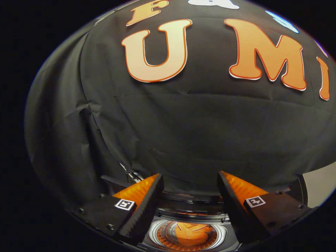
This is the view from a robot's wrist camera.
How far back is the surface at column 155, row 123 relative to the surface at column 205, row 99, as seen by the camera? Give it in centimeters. 16.0
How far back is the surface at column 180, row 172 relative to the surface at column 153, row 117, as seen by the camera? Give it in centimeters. 15.6
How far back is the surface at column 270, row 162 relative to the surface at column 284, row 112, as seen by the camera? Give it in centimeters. 13.6
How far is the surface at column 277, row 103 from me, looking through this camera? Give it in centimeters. 28.4
